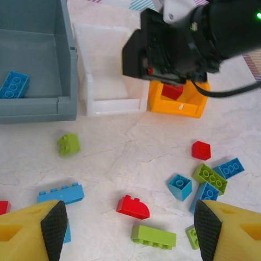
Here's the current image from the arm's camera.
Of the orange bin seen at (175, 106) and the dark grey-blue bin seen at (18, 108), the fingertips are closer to the dark grey-blue bin.
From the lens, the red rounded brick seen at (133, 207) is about 33.3 centimetres away.
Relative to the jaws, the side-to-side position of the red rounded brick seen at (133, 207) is 0.7 centimetres right.
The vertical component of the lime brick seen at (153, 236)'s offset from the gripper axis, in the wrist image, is 21.2 centimetres down.
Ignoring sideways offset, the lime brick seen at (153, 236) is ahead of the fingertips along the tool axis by 15.1 centimetres.
